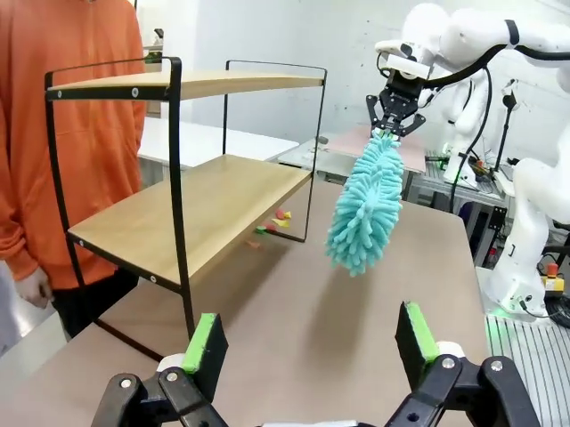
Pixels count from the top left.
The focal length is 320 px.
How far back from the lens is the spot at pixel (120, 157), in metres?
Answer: 0.657
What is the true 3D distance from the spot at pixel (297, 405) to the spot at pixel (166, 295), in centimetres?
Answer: 27.9
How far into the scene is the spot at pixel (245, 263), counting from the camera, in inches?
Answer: 23.9
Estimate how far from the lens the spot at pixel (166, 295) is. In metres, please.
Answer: 0.500
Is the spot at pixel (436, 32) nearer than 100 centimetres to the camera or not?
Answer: Yes
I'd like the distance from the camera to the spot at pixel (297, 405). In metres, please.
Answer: 0.349
